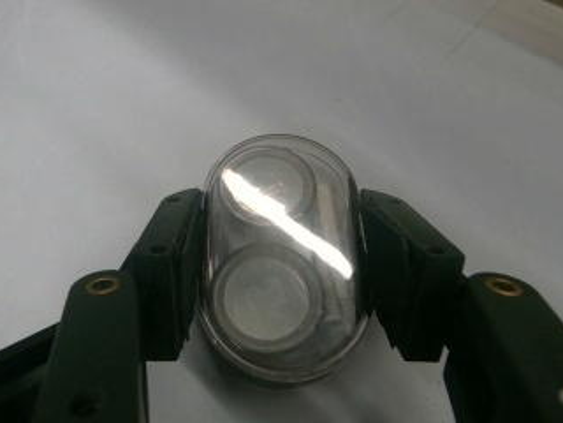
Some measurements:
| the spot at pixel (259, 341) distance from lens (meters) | 0.07 |
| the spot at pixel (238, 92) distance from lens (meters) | 0.14 |
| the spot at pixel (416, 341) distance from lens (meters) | 0.08 |
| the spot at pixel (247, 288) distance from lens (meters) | 0.08 |
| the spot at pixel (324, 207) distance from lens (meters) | 0.09 |
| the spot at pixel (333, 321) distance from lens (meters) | 0.07 |
